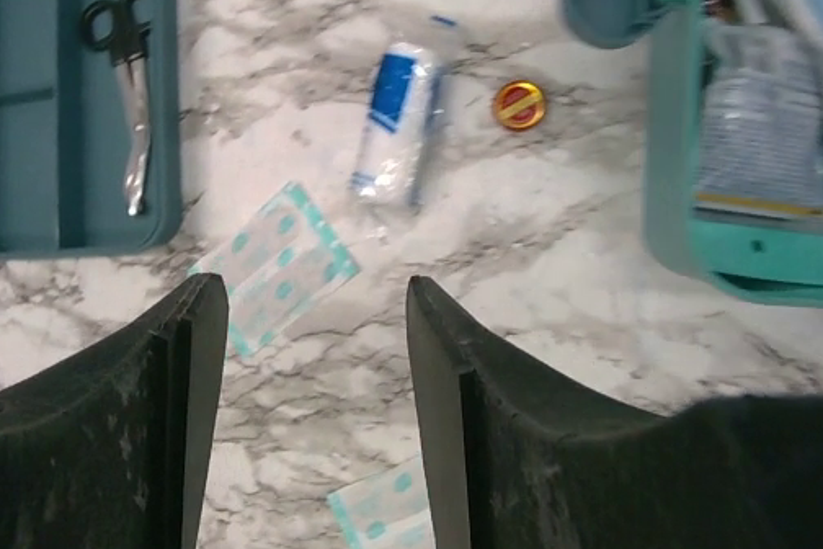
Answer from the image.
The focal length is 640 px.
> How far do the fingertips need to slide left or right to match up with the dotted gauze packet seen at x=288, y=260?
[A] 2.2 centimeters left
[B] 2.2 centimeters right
[A]
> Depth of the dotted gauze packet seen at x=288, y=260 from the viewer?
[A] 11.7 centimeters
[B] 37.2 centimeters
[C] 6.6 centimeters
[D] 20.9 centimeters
[B]
